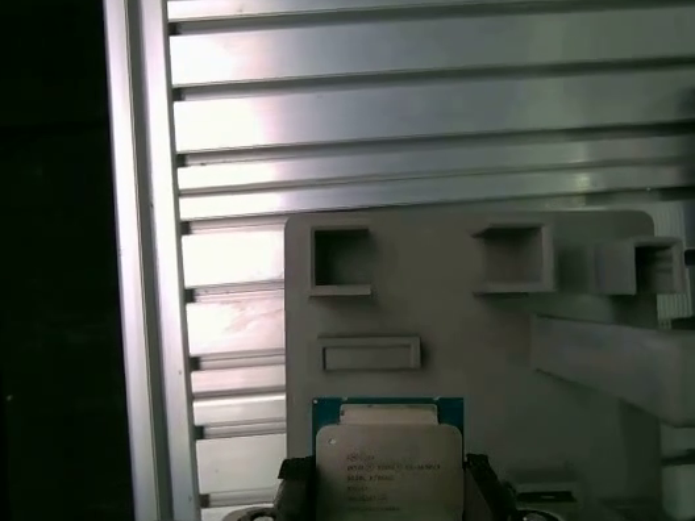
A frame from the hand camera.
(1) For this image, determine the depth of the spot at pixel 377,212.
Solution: ~12.1 inches
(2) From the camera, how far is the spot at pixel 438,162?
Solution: ~12.3 inches
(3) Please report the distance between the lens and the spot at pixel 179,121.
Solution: ~12.3 inches
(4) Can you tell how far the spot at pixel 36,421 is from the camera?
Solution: ~44.0 inches
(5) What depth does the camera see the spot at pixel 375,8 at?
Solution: ~12.5 inches
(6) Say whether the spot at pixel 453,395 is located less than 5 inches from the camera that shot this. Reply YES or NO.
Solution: NO
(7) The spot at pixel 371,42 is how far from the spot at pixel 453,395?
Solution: ~8.4 inches
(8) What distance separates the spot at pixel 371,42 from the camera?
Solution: ~12.4 inches
